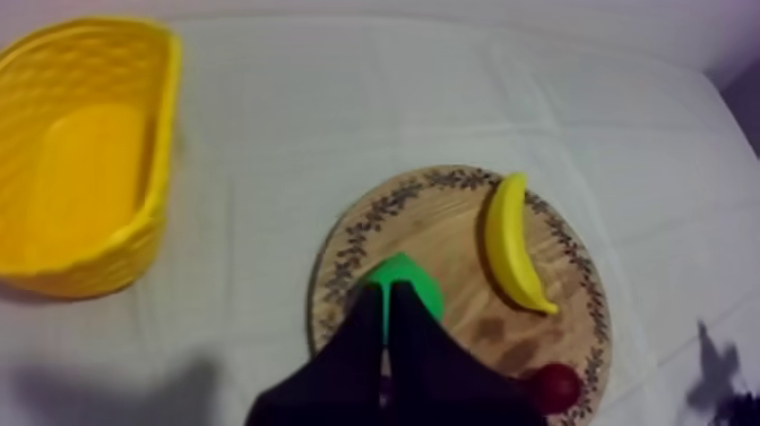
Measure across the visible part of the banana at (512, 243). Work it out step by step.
True size ~ 12.9 cm
Endpoints: (498, 187), (529, 308)
Apparent size = sqrt((529 - 498)**2 + (308 - 187)**2) = 125 px
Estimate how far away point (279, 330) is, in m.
0.353
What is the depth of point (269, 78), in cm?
48.5
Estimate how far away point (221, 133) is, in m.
0.432
